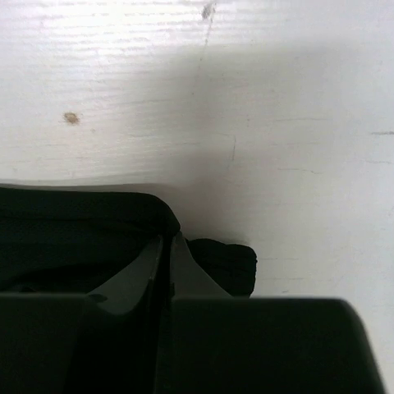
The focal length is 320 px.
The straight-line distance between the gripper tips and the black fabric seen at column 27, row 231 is 72 mm.
